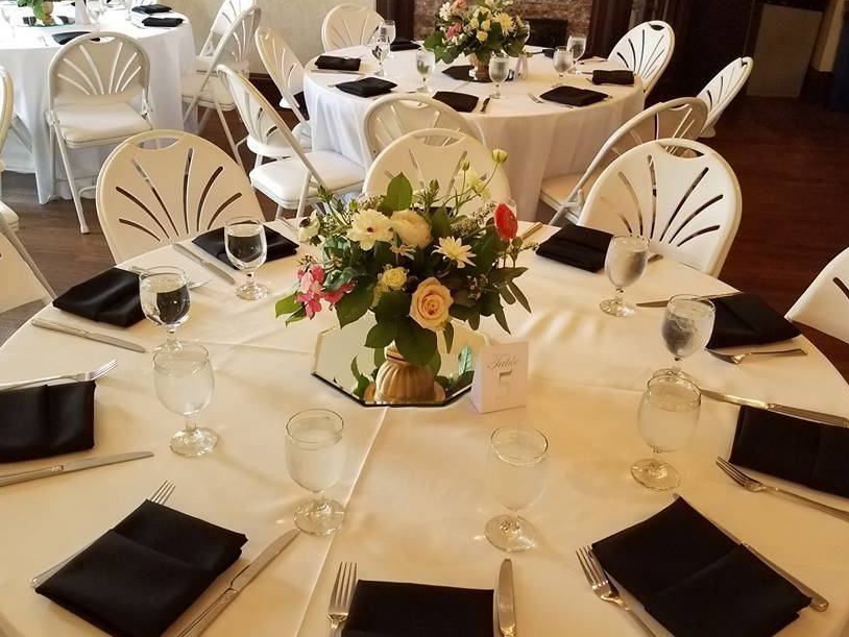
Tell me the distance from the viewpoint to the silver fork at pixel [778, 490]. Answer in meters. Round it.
About 1.3 meters.

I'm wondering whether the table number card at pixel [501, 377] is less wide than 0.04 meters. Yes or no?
No.

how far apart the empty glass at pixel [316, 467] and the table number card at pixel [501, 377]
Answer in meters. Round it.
About 0.3 meters.

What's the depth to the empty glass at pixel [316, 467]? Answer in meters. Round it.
About 1.2 meters.

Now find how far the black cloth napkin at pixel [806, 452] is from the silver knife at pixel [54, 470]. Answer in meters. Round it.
About 0.9 meters.

